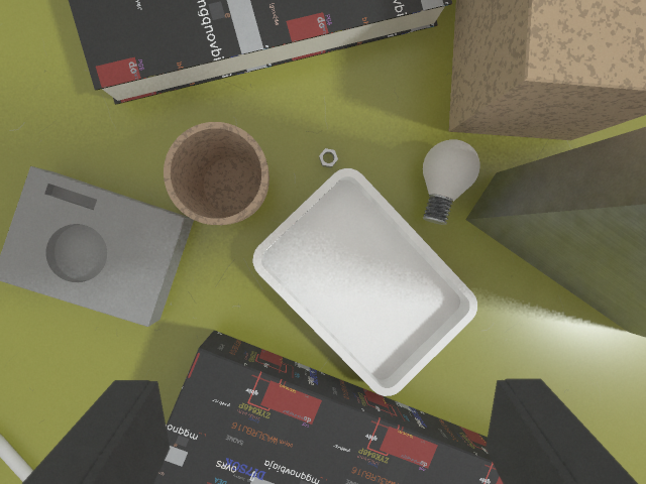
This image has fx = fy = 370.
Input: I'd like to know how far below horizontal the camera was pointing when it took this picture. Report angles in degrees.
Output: 86°
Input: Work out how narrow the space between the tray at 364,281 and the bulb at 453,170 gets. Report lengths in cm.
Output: 0.9 centimeters
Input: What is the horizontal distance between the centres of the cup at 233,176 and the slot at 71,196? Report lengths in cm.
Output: 8.1 centimeters
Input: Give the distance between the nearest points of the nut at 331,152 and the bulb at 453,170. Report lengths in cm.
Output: 4.9 centimeters
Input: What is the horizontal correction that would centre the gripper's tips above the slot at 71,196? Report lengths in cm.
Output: 13.6 centimeters
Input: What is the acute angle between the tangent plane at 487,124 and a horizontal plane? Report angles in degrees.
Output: 90°
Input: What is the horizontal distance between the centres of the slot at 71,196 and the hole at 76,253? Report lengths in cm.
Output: 3.0 centimeters
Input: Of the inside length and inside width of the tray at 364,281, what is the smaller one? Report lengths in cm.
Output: 7.0 centimeters
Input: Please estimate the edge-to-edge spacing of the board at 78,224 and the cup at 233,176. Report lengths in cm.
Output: 0.8 centimeters
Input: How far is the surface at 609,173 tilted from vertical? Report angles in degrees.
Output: 0°
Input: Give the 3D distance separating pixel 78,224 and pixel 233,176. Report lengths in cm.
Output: 8.5 centimeters
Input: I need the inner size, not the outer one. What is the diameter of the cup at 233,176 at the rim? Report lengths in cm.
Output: 4.1 centimeters
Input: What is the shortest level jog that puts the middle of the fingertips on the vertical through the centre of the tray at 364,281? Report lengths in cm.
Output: 3.4 centimeters
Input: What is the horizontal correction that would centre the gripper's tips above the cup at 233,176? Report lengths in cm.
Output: 7.8 centimeters
